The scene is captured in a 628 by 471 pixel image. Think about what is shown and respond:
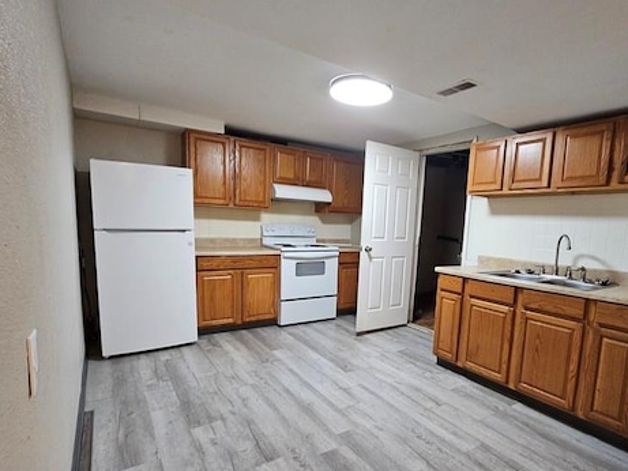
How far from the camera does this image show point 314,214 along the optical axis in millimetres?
4862

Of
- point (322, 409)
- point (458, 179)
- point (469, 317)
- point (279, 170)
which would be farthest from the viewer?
point (458, 179)

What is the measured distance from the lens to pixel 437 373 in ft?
9.15

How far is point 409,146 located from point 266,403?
3.23 meters

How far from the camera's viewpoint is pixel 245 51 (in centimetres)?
224

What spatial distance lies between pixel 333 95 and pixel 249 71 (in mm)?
566

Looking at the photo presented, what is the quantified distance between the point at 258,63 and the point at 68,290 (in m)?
1.66

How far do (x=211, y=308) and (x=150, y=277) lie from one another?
0.69 metres

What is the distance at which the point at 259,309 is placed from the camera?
390cm

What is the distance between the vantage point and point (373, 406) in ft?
7.51

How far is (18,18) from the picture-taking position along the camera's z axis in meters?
0.96

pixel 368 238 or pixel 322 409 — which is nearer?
pixel 322 409

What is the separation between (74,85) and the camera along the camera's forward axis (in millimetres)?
3026

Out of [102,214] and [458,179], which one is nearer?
[102,214]

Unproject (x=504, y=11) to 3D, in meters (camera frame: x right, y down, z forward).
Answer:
(0.75, -0.87, 1.41)

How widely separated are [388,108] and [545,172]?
1.33 metres

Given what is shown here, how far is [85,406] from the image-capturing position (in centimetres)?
233

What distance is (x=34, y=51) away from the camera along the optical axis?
1190 millimetres

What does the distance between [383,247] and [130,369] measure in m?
2.51

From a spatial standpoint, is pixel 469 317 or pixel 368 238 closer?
pixel 469 317

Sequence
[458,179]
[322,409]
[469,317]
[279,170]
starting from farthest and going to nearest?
[458,179]
[279,170]
[469,317]
[322,409]

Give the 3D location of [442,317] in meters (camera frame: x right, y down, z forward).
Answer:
(1.08, 0.70, 2.89)

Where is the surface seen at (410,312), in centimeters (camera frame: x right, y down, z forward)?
(116, 92, 415)
